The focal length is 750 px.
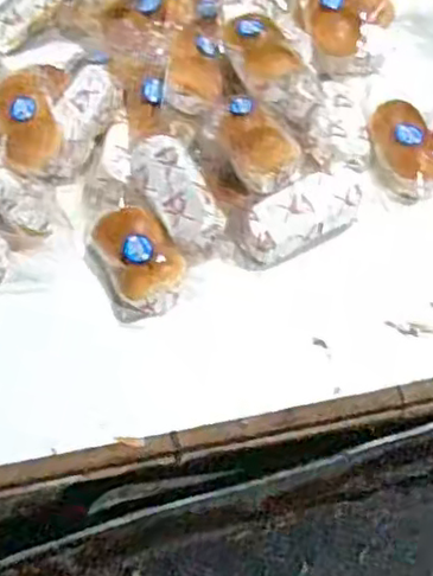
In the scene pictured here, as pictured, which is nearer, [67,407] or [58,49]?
[67,407]

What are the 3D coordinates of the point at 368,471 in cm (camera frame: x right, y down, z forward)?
(15.1, 18.2, 74.6)

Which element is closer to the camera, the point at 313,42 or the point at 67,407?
the point at 67,407

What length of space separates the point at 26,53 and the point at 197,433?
0.662 m

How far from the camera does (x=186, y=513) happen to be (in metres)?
0.727

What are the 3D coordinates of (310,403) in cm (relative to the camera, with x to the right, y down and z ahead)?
(8.7, 10.7, 69.4)

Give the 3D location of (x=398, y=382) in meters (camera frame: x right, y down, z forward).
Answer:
(0.171, 0.089, 0.706)

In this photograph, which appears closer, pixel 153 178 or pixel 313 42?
pixel 153 178

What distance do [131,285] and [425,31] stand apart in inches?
23.55

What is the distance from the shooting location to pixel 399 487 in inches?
29.31

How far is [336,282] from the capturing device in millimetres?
780

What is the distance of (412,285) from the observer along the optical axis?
0.779m

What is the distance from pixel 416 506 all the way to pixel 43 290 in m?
0.443

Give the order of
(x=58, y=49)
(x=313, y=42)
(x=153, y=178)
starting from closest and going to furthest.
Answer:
1. (x=153, y=178)
2. (x=313, y=42)
3. (x=58, y=49)

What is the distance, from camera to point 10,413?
2.398ft

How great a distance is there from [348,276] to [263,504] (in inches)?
9.70

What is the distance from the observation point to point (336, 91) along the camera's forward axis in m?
0.944

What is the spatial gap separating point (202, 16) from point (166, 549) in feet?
2.360

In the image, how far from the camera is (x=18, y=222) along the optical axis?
2.749ft

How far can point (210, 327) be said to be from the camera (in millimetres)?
758

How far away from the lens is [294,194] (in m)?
0.800

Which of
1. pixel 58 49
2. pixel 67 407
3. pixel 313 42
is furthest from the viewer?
pixel 58 49

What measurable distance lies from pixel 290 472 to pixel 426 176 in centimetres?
38.1
